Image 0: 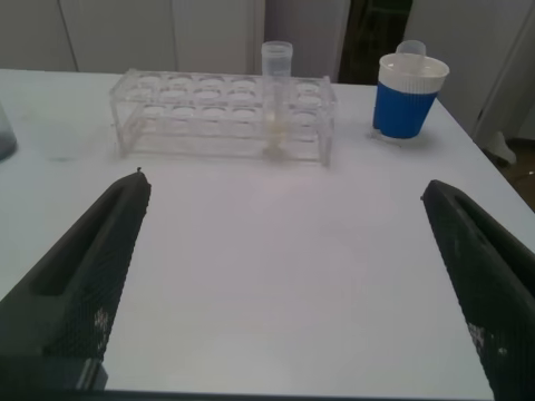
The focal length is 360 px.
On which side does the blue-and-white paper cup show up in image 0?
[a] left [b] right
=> b
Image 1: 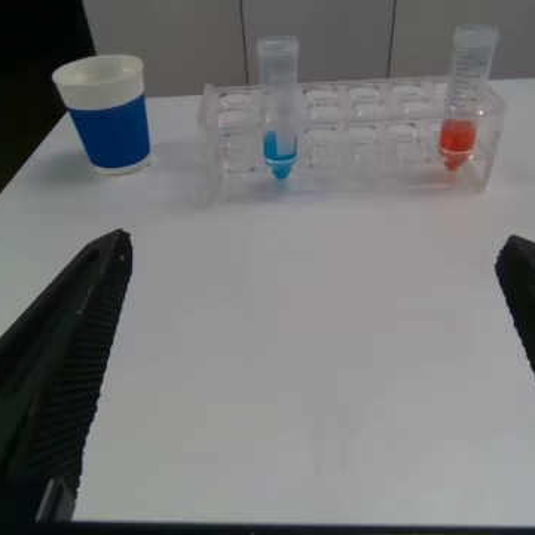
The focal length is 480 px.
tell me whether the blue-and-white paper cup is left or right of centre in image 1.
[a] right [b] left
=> b
